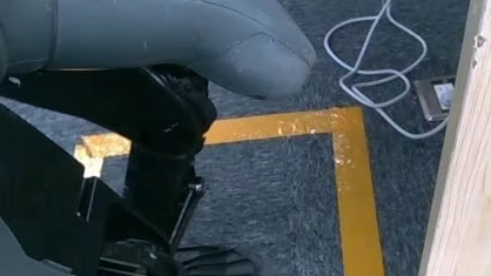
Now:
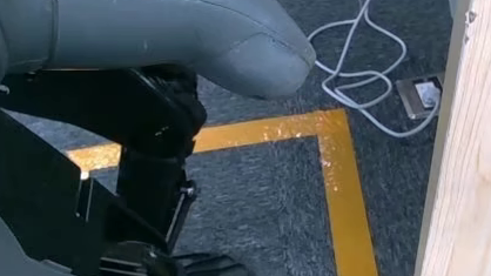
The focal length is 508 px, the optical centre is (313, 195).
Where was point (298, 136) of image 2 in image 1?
[313, 133]
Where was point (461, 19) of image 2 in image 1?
[469, 42]
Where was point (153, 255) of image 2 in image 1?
[153, 256]
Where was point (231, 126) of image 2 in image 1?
[247, 119]
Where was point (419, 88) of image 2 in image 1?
[438, 89]
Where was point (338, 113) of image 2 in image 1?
[354, 111]
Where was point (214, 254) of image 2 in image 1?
[222, 247]
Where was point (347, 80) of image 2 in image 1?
[365, 78]
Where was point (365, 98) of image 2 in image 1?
[383, 96]
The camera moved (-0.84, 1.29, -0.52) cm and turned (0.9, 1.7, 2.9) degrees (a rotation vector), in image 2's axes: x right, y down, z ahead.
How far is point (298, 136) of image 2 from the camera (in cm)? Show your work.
In image 1: (313, 133)
Lens distortion: small
With the camera's turn undone = (313, 133) rotated by (-0.9, -1.7, -2.9) degrees = (295, 142)
Parallax in y = 142 - 136 = 6 px, too small to triangulate
Depth: about 115.6 cm
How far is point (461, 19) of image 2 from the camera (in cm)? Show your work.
In image 1: (469, 42)
Lens distortion: small
With the camera's turn undone = (469, 42) rotated by (-0.9, -1.7, -2.9) degrees = (444, 45)
Parallax in y = 45 - 19 = 26 px
Pixels from centre = 45 - 195 = -150 px
Depth = (focal length * move down - pixels from centre * move ahead) / parallax = (508 * 1.29 - (-150) * (-0.52)) / 26 = (655.32 - 78) / 26 = 577.32 / 26 = 22.2 cm
